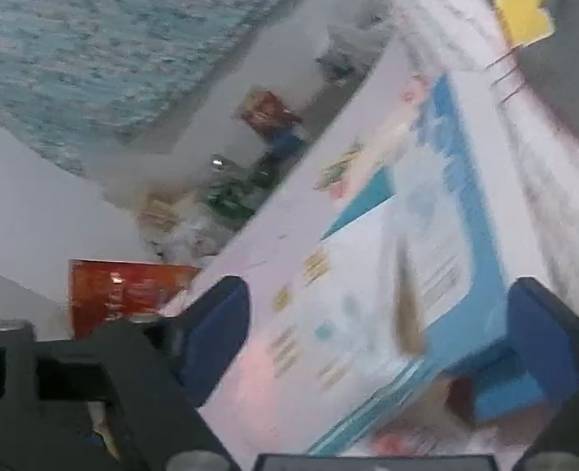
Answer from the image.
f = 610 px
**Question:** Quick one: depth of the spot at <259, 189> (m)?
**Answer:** 1.934 metres

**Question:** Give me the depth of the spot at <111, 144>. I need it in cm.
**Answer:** 194.9 centimetres

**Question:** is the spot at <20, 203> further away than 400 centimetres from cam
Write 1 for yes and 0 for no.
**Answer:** 0

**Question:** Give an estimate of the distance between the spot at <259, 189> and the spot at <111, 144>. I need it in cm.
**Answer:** 51.8 centimetres

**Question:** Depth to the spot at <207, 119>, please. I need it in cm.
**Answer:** 191.0 centimetres

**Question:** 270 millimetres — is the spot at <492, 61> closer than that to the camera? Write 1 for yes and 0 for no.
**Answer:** 1

